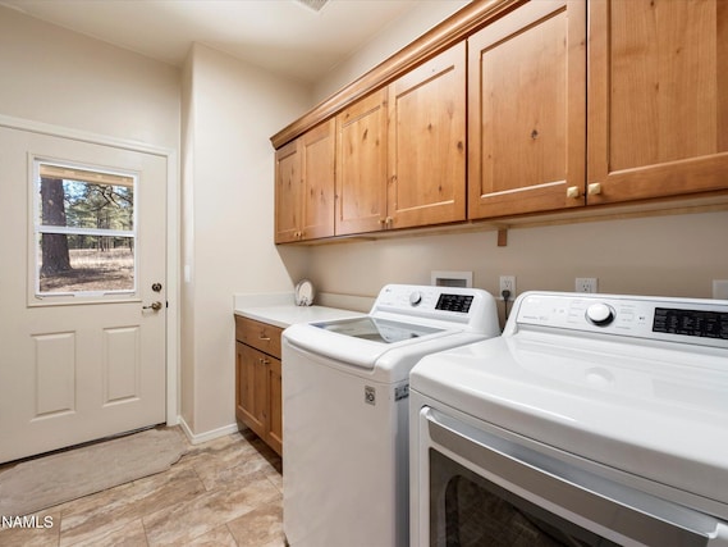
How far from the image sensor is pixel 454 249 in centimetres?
181

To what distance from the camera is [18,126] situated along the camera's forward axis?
6.71 feet

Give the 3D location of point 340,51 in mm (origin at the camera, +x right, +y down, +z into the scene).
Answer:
(-170, -1621, 2496)

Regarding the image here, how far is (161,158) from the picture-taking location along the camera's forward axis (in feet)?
8.37

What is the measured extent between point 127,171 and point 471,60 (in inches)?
93.3

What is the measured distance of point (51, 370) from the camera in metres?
2.16

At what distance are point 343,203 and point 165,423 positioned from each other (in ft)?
7.02

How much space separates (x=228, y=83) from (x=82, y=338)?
204cm

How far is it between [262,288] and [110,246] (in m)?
1.07

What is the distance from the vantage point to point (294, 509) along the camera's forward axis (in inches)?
53.3

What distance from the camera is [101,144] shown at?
2.31m

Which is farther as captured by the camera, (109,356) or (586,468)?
(109,356)

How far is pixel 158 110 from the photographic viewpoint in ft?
8.31

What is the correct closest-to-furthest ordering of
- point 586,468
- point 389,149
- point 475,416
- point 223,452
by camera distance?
point 586,468, point 475,416, point 389,149, point 223,452

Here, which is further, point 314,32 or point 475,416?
point 314,32

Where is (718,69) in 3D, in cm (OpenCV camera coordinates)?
(88, -50, 86)

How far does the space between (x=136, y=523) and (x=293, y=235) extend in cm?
178

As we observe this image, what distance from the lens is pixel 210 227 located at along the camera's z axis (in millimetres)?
2394

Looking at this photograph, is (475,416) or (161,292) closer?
(475,416)

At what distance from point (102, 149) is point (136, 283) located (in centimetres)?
95

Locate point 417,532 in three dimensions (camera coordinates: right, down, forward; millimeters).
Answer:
(137, 664, 878)

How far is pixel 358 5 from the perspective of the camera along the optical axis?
2.05 m

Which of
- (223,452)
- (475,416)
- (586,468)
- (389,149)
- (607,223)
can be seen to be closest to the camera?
(586,468)
